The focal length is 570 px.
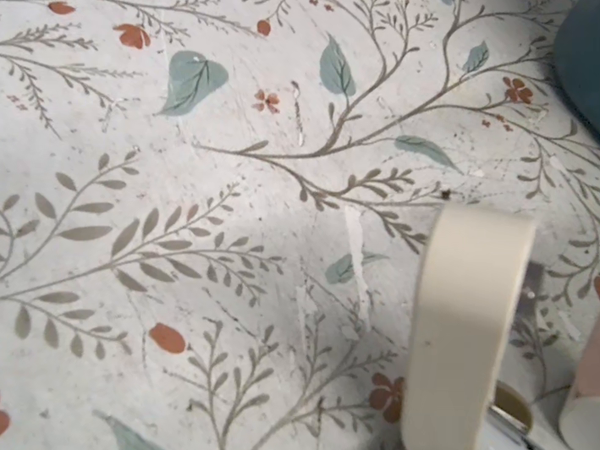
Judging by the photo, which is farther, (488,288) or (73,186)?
(73,186)

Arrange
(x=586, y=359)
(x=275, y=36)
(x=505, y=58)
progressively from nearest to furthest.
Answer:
(x=586, y=359), (x=275, y=36), (x=505, y=58)

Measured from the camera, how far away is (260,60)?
212mm

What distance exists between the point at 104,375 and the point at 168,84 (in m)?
0.10

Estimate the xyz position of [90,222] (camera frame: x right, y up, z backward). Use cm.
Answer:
(-5.6, 0.0, -14.9)

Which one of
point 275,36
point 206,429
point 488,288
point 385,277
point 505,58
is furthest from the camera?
point 505,58

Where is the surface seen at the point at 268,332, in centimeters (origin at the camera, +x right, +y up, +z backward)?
(-0.9, -2.7, -15.1)

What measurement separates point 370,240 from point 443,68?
104 millimetres

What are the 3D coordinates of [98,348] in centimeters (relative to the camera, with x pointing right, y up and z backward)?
(-4.8, -2.8, -13.1)

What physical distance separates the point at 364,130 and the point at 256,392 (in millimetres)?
106

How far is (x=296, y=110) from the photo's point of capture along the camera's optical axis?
0.670ft

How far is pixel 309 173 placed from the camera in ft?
0.62

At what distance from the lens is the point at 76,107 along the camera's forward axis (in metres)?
0.17

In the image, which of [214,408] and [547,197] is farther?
[547,197]

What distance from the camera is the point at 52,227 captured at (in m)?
0.14

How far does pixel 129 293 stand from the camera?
14.2 centimetres

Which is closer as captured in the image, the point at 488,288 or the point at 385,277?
the point at 488,288

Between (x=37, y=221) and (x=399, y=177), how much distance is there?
12.0cm

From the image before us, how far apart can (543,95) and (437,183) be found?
9.3cm

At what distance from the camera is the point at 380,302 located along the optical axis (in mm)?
171

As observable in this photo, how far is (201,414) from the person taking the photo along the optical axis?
13.2cm

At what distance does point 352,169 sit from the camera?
198 millimetres
